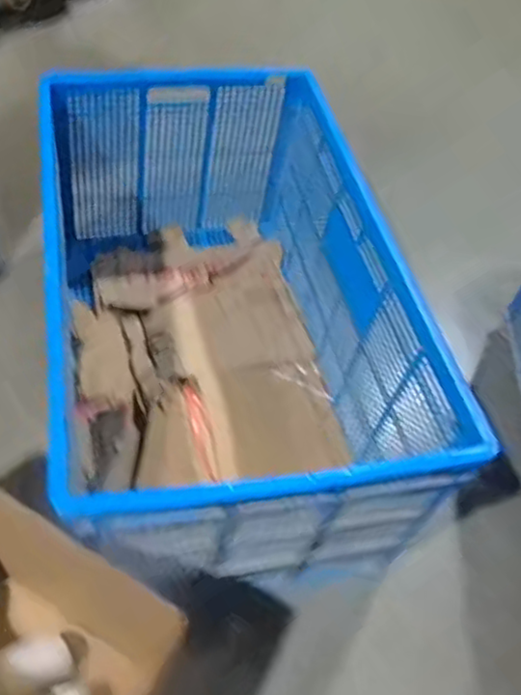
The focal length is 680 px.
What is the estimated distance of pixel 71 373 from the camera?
5.165 ft

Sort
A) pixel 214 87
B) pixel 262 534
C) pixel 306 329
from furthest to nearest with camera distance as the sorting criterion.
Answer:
pixel 306 329 > pixel 214 87 > pixel 262 534

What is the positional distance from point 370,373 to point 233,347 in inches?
16.99

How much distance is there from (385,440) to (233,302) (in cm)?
59.8

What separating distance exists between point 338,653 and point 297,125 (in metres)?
1.163

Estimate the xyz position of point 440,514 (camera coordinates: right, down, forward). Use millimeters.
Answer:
(387, 354, 1607)

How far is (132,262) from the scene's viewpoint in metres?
1.726

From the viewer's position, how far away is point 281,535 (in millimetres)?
1211

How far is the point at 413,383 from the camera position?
1308 mm

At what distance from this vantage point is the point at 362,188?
1389 mm

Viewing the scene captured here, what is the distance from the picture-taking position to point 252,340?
1.782 m

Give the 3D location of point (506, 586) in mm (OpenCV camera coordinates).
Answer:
(503, 482, 1564)

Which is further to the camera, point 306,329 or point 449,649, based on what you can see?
point 306,329

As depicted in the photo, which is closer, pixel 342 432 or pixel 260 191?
pixel 342 432

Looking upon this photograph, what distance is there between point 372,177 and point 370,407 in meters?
0.938

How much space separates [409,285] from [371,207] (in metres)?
0.201

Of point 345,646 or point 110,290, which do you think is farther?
point 110,290

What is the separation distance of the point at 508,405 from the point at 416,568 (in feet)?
1.674

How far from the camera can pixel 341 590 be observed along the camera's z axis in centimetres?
149.3

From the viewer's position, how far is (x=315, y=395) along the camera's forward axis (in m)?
1.674

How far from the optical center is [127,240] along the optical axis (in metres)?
1.732

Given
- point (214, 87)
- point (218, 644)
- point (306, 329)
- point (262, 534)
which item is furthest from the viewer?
point (306, 329)

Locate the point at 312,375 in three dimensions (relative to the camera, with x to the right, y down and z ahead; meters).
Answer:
(0.123, 0.062, 1.720)
